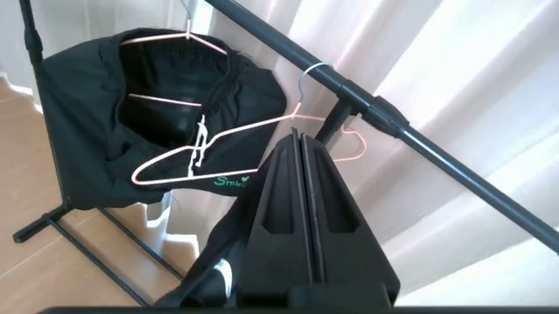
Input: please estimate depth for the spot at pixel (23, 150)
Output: 1.27 meters.
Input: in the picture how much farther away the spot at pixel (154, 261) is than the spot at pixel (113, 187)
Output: 0.62 meters.
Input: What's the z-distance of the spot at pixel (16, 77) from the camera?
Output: 1.35 meters.
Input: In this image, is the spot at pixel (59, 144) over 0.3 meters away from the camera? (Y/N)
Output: Y.
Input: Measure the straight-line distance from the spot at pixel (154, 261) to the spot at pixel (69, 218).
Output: 0.40 meters.
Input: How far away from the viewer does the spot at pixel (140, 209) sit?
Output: 1.32 meters.
